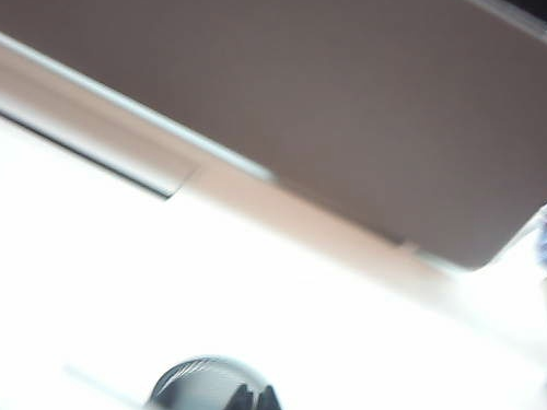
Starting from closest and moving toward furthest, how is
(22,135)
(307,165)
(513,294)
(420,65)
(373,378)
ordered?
(373,378) → (420,65) → (22,135) → (307,165) → (513,294)

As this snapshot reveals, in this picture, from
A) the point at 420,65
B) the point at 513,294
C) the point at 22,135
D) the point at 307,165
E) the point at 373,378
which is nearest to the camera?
the point at 373,378

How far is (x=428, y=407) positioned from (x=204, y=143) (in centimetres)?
47.1

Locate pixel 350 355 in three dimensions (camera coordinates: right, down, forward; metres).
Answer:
(0.086, 0.168, 0.546)

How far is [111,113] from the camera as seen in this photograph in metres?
0.722

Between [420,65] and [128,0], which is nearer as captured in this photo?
[420,65]

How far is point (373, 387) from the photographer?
0.524 metres

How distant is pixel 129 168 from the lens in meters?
0.645

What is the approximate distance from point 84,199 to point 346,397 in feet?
1.173

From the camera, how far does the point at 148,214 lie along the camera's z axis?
1.954 feet

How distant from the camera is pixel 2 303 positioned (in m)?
0.444

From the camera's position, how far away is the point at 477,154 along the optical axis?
2.014 feet

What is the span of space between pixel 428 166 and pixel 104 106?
458 millimetres

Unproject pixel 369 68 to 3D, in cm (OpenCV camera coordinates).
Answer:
(11.4, -16.3, 59.1)

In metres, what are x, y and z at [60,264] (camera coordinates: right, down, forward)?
(-0.206, 0.058, 0.498)

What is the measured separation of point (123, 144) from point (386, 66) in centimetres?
35.6

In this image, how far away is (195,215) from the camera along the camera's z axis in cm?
62.5

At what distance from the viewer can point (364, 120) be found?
2.066ft

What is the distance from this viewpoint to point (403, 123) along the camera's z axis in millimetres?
617

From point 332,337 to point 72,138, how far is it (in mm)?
405

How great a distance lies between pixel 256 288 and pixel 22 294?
9.17 inches

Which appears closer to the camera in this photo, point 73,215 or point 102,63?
point 73,215

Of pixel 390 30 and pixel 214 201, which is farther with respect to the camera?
pixel 214 201
